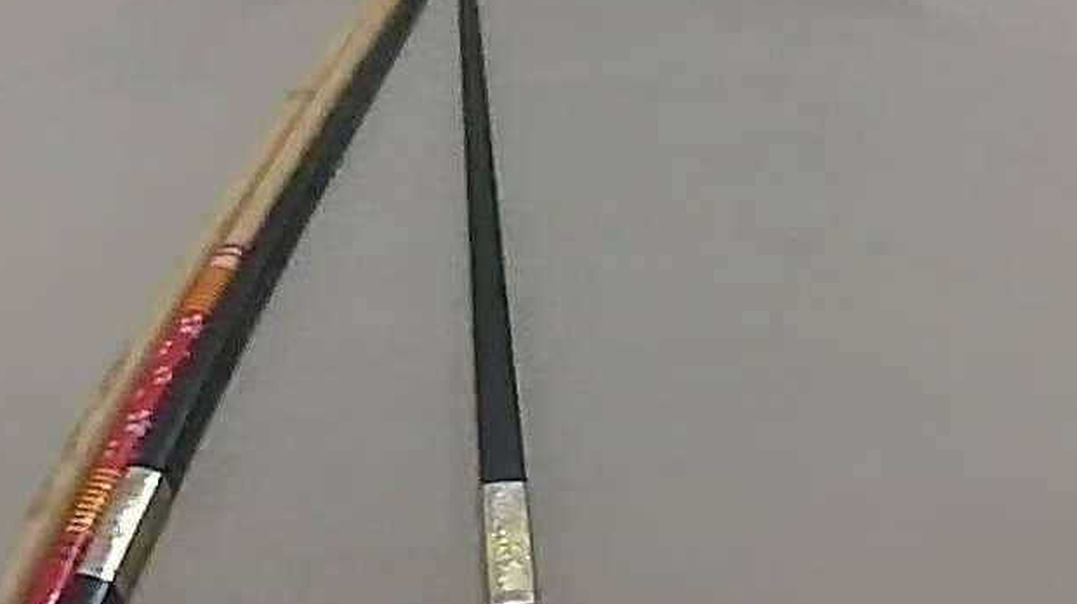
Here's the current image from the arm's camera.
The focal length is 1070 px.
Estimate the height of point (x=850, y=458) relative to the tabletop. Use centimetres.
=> around 0 cm
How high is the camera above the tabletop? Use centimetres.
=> around 12 cm
